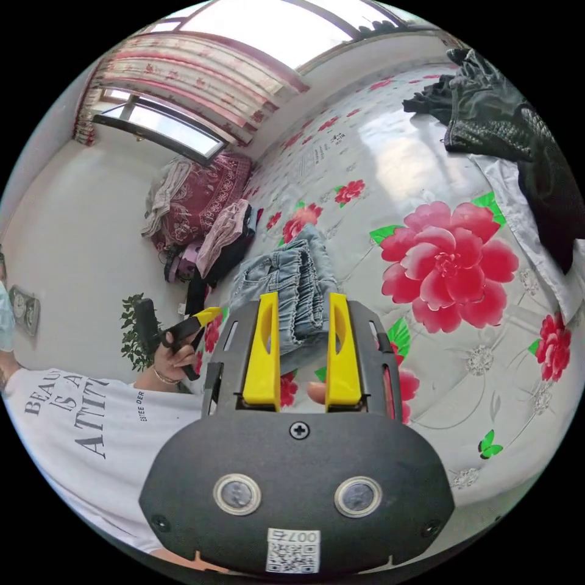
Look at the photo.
Input: Which of these two is further from the camera: point 334,261, point 431,315?
A: point 334,261 B: point 431,315
Output: A
Input: Estimate the camera's range to point 173,283.
A: 144.3 cm B: 595.8 cm C: 371.4 cm D: 231.5 cm
Output: A
Input: What's the distance to point 189,172 from the camera position?
A: 61.3 cm B: 115.4 cm C: 217.4 cm D: 32.6 cm
Output: B
Input: Does point 192,166 sit beyond the 80 cm mark from the camera?
A: Yes B: No
Output: A
Input: Point 411,317 further away than point 415,176?
A: No B: Yes
Output: A
Input: What is the Euclidean distance between point 334,261 and point 189,172?
A: 262.7 cm B: 168.9 cm C: 108.6 cm D: 69.8 cm
Output: B
